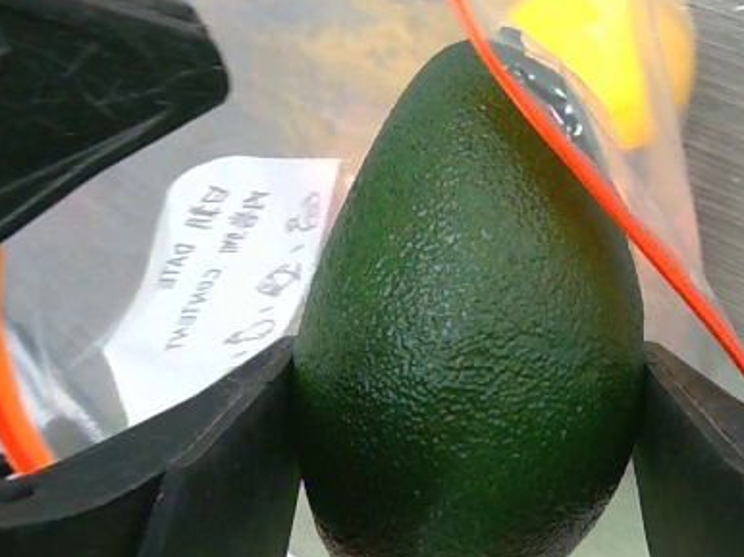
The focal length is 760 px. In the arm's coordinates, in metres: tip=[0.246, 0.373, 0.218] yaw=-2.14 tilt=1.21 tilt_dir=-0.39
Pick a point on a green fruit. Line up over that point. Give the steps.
Green fruit: at (471, 349)
Going straight down, the gripper lands at: (468, 357)
Error right in the image ~ 0.015 m
Error up in the image ~ -0.006 m
Image right, in the arm's axes = (cos(yaw), sin(yaw)) = (cos(-2.14), sin(-2.14)) = (-0.539, -0.842)
Image up, in the arm's axes = (-sin(yaw), cos(yaw)) = (0.842, -0.539)
Move = error right * image right + error up * image up = 0.015 * (-0.539, -0.842) + (-0.006) * (0.842, -0.539) = (-0.013, -0.009) m
Goal = tip + move = (0.246, 0.373) + (-0.013, -0.009) = (0.233, 0.364) m
Length of the move = sqrt((-0.013)**2 + (-0.009)**2) = 0.016 m
Lined up already (within 0.02 m)? 0.016 < 0.02, so yes
